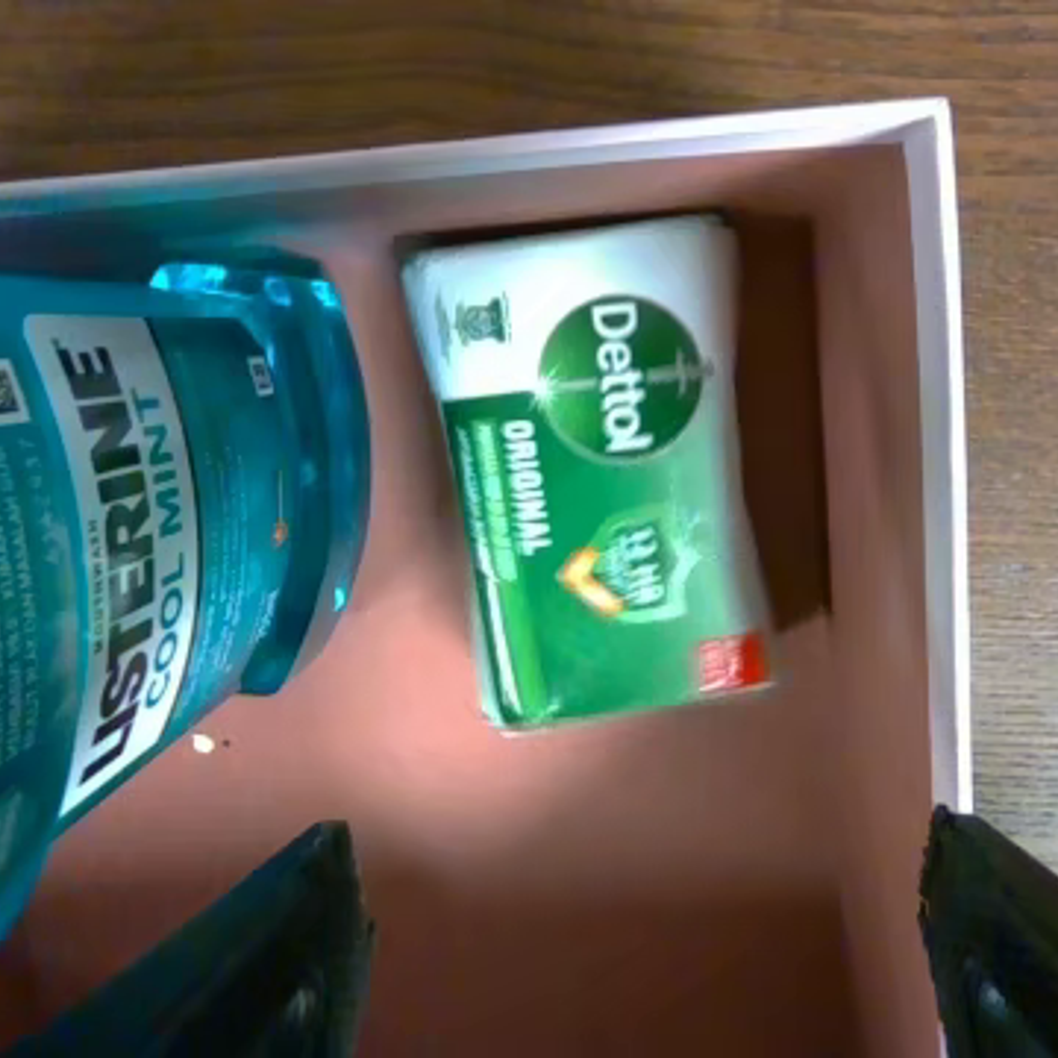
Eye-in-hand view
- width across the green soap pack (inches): 1.9
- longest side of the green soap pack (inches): 3.3
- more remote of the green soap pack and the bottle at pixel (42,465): green soap pack
